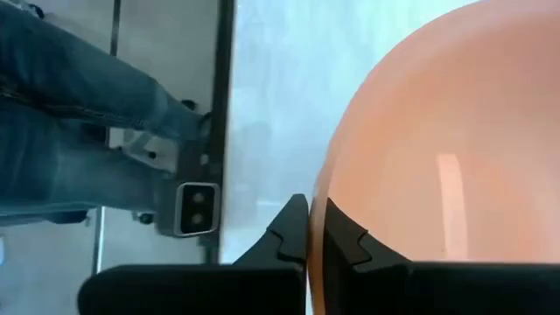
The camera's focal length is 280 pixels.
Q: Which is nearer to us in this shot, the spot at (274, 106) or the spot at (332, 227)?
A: the spot at (332, 227)
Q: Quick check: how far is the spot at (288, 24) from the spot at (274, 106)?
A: 6.7 cm
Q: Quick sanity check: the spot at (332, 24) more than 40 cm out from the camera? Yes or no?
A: no
